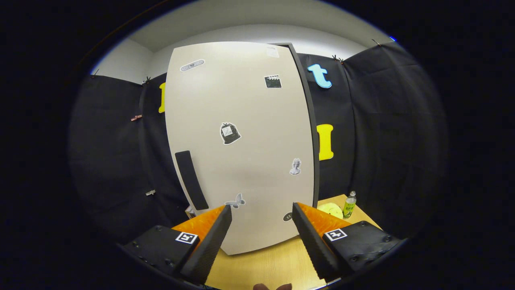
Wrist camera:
<question>How far is the tall beige shoe cabinet seen at (244,120) from me, looking through this camera, in cm?</question>
<answer>29.5</answer>
<question>How far is the small green-labelled bottle seen at (350,205) from me, looking through this camera, in cm?</question>
<answer>51.9</answer>
<question>How far is point (354,110) from me, looking through this camera, in cm?</question>
<answer>87.0</answer>
<question>How far is point (157,205) from me, looking through this camera, in cm?</question>
<answer>70.3</answer>
<question>How far is point (288,163) from me, looking through this camera, in cm?</question>
<answer>34.3</answer>
